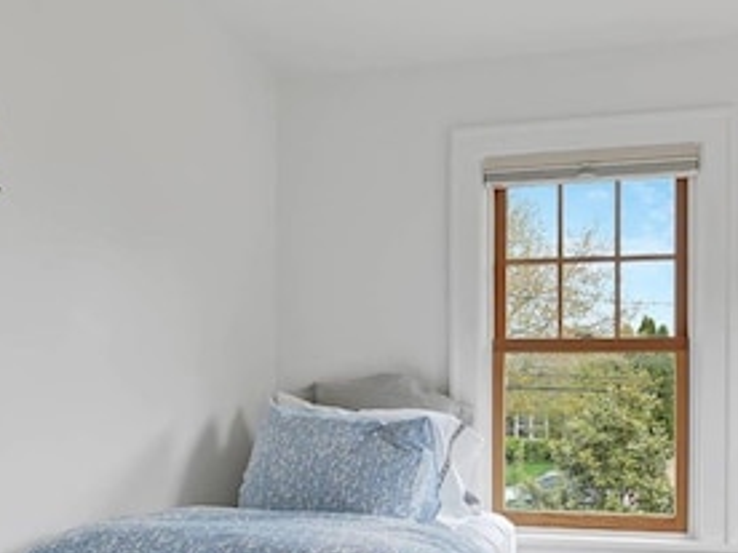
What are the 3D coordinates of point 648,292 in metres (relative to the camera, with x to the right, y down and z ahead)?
(1.08, 0.06, 2.58)

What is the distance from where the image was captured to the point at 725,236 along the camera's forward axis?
7.91 ft

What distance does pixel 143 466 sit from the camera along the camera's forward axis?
227 cm

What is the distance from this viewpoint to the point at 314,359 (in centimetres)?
296

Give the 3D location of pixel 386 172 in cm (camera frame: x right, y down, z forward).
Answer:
(10, -40, 296)

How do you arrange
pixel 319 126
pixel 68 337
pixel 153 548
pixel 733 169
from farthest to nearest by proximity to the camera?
pixel 319 126 > pixel 733 169 > pixel 68 337 > pixel 153 548

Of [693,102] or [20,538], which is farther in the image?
[693,102]

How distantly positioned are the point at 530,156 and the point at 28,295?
1.75m

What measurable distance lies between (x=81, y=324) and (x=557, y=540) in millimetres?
1726

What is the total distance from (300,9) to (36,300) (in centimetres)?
138

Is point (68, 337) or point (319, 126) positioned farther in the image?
point (319, 126)

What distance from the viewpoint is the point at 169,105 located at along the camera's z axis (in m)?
2.52

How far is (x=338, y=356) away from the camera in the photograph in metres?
2.92

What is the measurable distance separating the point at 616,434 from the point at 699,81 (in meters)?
1.35

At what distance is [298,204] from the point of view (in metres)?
3.09

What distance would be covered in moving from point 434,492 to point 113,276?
3.74ft

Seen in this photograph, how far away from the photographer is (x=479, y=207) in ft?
9.10

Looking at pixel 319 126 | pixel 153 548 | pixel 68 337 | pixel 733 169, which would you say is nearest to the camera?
pixel 153 548

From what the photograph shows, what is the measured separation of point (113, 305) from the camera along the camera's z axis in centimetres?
220

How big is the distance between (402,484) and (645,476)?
41.5 inches

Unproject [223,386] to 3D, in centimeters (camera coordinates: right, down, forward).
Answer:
(-52, 42, 270)

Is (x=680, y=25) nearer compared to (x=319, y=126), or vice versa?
(x=680, y=25)

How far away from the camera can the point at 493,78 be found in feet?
9.38
